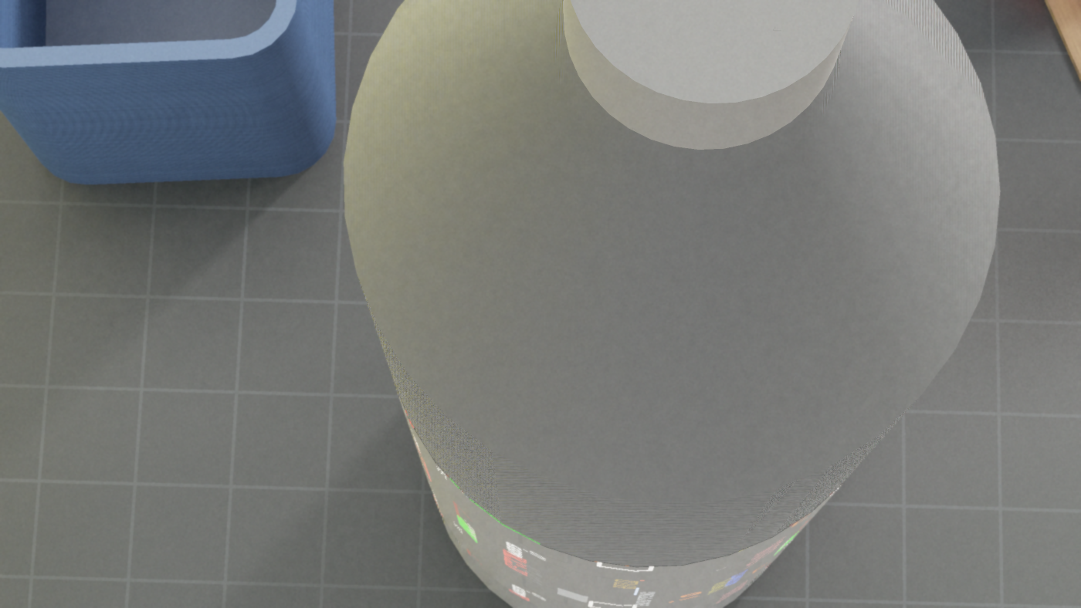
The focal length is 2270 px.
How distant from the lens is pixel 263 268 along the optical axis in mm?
540

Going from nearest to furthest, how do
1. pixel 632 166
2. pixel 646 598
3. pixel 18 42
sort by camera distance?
pixel 632 166 → pixel 646 598 → pixel 18 42

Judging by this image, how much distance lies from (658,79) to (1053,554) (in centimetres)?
32.9

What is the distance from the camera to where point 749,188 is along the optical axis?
251mm

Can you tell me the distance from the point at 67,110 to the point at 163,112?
0.067 feet

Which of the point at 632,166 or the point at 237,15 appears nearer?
the point at 632,166

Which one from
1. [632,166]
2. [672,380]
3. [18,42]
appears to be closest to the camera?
[632,166]

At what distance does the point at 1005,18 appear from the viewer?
554 mm

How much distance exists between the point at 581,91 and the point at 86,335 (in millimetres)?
316

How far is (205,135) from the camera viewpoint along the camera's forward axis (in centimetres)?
51.0

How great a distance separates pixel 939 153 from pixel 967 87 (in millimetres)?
21

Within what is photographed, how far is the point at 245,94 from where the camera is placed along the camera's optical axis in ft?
1.59

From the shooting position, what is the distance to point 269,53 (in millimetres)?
465

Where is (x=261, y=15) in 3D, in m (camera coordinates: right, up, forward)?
(-0.068, 0.070, 0.551)

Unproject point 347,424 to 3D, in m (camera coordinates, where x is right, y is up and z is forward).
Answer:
(-0.045, -0.028, 0.532)

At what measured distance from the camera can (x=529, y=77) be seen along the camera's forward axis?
257 mm

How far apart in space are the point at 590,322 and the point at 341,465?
26.8 cm

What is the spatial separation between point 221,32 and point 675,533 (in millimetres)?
262

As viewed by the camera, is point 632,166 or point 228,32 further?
point 228,32

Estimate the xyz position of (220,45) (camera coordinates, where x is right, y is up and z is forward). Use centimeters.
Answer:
(-6.5, 5.3, 46.1)

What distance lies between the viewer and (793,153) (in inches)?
9.85

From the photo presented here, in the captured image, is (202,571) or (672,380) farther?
(202,571)

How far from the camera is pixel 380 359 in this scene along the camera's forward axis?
53.5cm
